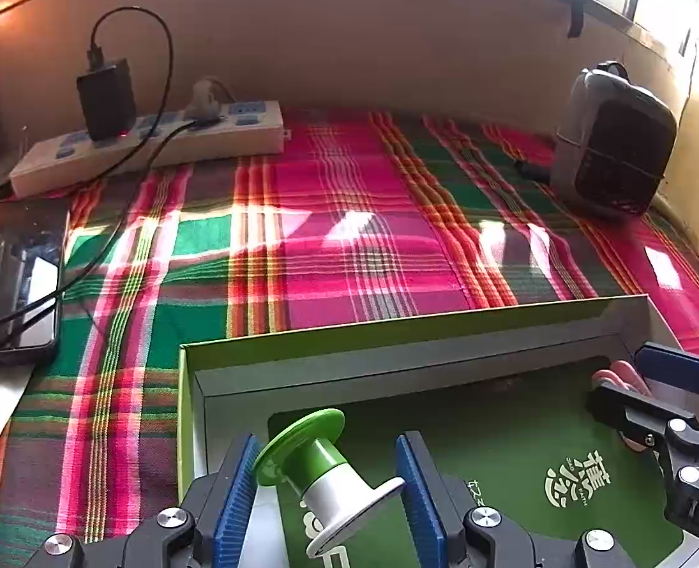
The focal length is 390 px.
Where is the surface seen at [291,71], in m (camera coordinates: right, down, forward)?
(-0.059, -0.236, 0.385)

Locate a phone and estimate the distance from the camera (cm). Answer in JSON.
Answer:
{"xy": [7, 290], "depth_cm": 15.7}

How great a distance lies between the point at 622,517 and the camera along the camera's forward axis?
0.124 meters

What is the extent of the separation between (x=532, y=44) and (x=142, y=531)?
542mm

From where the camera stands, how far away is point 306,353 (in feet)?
0.481

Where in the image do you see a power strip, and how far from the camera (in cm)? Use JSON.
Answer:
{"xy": [147, 147], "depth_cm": 28.0}

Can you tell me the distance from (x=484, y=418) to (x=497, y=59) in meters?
0.424

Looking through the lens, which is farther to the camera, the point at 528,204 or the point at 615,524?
the point at 528,204

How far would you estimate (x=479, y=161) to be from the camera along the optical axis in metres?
0.356

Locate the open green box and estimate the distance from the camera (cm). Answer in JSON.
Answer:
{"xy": [390, 332], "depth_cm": 15.1}

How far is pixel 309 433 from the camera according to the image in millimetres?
104

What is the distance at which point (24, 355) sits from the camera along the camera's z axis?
0.460 ft

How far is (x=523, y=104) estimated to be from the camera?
0.434m

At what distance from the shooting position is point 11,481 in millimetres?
106

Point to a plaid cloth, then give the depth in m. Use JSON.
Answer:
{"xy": [326, 226], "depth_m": 0.239}

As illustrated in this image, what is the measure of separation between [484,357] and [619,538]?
0.112 metres

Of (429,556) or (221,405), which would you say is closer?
(429,556)

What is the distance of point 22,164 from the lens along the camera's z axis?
26.0cm

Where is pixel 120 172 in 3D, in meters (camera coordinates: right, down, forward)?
(-0.190, -0.101, 0.284)

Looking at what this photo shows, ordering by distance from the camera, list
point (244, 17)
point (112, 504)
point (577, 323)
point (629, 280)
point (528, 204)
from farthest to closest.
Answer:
point (244, 17), point (528, 204), point (629, 280), point (577, 323), point (112, 504)

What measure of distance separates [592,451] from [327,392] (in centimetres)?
13.0
